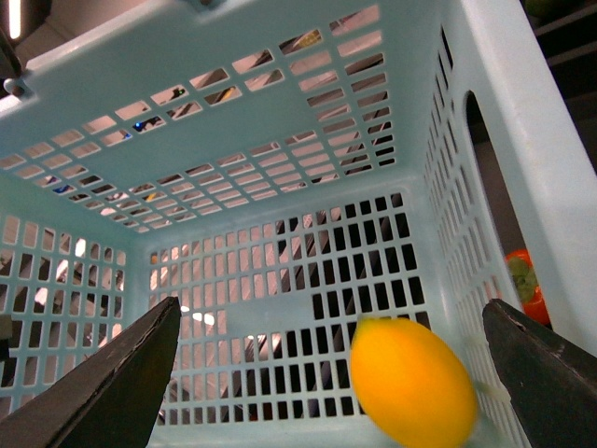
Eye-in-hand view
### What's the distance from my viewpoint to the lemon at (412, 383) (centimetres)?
The depth is 20.1 centimetres.

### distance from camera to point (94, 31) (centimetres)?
Estimated at 17.9 centimetres.

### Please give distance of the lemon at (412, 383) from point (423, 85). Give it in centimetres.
Close to 16.8 centimetres.

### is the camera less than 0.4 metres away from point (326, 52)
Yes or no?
yes

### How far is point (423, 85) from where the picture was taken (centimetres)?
It's roughly 21.5 centimetres from the lens.

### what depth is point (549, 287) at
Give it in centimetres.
I'd estimate 10.2 centimetres.

